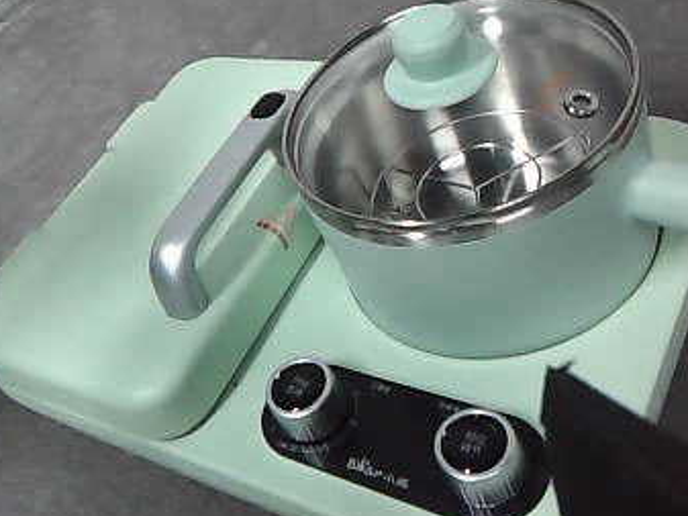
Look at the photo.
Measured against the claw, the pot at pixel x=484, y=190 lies right.
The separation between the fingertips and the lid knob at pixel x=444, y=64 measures 28 cm.
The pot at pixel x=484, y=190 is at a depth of 40 cm.
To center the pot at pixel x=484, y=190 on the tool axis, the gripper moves 9 cm right and 7 cm down.
